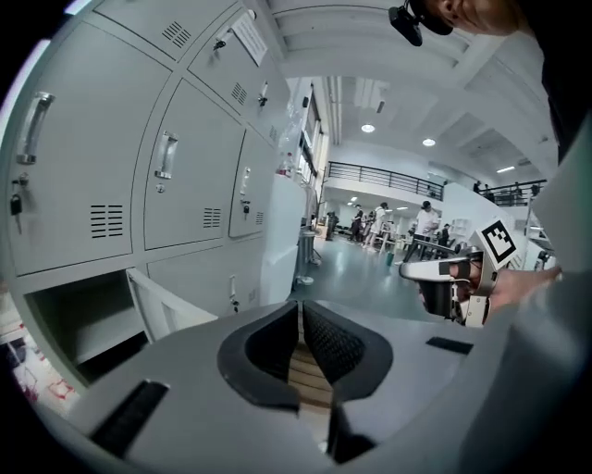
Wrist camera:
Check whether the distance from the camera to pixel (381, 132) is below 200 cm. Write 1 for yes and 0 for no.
0
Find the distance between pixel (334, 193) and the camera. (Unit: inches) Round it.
190 in.
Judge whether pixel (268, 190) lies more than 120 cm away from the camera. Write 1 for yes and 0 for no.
0
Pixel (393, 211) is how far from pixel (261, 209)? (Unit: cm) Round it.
506 cm.
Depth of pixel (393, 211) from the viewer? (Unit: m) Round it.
4.28 m.
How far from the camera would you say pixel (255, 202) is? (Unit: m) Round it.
0.62 m.
